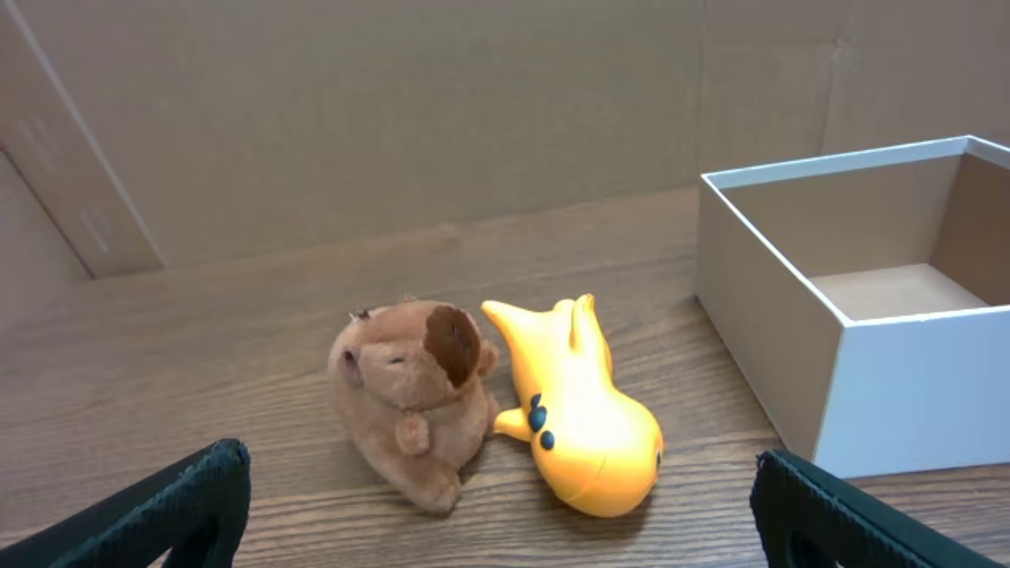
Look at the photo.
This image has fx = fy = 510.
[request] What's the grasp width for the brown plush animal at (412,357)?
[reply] 10 cm
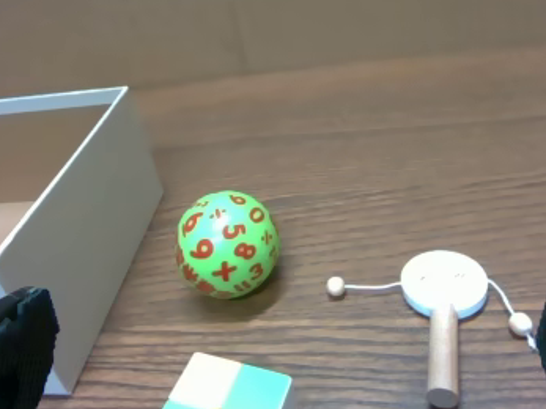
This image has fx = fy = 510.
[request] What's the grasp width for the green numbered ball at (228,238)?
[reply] 6 cm
